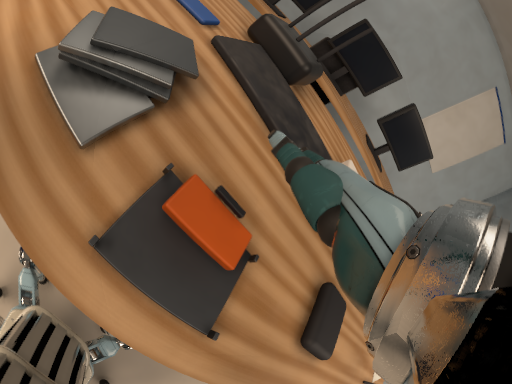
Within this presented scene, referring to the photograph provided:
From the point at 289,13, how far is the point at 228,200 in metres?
2.264

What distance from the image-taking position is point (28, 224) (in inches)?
3.64

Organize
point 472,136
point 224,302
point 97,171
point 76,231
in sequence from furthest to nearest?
point 472,136 > point 224,302 > point 97,171 > point 76,231

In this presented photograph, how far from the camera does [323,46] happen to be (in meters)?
1.064

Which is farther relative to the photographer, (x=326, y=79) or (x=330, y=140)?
(x=326, y=79)

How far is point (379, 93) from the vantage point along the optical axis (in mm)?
1707

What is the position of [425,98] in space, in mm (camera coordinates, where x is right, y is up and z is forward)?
(1740, 960, 1483)

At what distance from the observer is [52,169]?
0.118 m

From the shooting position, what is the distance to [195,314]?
0.169 metres

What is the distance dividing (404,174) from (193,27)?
2.644m

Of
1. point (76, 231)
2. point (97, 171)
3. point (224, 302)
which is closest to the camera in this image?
point (76, 231)

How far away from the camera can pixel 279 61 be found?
0.452m

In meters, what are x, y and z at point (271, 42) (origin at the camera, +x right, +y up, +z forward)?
(0.039, 0.381, 0.435)

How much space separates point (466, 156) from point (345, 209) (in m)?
2.883

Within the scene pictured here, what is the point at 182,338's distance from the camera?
15.6 centimetres

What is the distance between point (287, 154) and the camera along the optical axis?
0.383ft

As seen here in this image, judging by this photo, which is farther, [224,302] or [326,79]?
[326,79]

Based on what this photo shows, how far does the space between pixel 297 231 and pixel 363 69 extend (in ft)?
4.008

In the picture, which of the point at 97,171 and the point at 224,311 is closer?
the point at 97,171

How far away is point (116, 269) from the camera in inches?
5.32

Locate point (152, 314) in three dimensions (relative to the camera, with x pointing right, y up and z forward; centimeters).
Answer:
(-9.2, -10.9, 14.7)

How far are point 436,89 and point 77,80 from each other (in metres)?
2.533

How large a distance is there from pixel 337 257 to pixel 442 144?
2663mm
